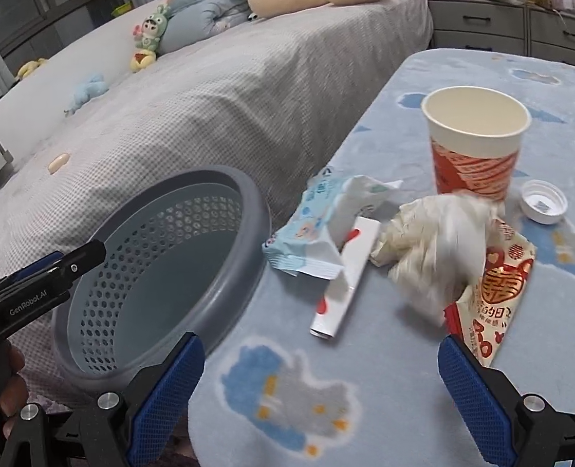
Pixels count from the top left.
**I want to know how far the spot at (415,355) is from the camera. (Unit: cm) A rough figure will do.**
15 centimeters

**Depth to the spot at (71,147), please. (Unit: cm) A rough figure will do.**
56 centimeters

**Could you estimate how far the spot at (284,171) is from the camera, in cm? A rough figure will do.**
61 centimeters

**Estimate the distance between the camera and the spot at (255,444). (Unit: cm) A rough figure will do.**
14 centimeters

**What's the distance between the spot at (115,198) and the spot at (71,147), in cm? A rough figure will do.**
35 centimeters

